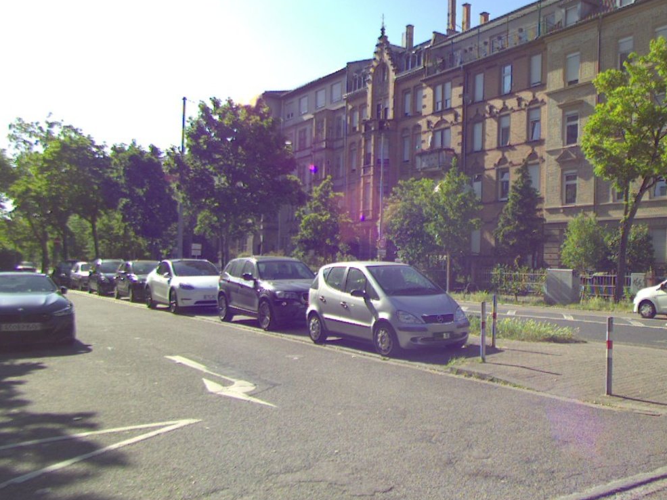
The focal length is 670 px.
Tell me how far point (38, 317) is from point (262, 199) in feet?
50.4

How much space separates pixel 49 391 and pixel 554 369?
6.50m

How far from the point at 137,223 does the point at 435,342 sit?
96.8ft

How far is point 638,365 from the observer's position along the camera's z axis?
915 centimetres

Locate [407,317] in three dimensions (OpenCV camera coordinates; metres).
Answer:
(1.27, 1.10, 11.28)

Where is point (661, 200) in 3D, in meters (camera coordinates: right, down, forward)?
(17.90, -2.60, 34.92)

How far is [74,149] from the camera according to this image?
4712 cm

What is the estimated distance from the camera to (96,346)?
12.9 metres

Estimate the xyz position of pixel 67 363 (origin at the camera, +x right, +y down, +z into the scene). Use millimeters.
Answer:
(-4022, 1684, 10797)

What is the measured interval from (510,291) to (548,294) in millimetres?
1859

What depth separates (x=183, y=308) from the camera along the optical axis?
884 inches

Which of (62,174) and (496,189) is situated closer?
(496,189)

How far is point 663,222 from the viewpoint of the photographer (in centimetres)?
3418

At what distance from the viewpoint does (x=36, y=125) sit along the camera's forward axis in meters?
68.5

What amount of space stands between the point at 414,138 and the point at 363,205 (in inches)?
285

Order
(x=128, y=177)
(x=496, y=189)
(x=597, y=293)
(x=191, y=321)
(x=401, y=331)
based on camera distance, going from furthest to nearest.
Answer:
(x=496, y=189) → (x=128, y=177) → (x=597, y=293) → (x=191, y=321) → (x=401, y=331)

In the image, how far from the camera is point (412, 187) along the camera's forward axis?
148 feet

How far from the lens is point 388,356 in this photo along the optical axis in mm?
11256

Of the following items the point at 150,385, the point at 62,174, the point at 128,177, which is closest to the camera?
the point at 150,385

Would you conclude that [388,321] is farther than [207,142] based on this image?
No

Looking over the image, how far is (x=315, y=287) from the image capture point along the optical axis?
44.3 feet

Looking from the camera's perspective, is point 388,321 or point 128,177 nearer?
point 388,321

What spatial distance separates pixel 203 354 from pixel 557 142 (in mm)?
34192
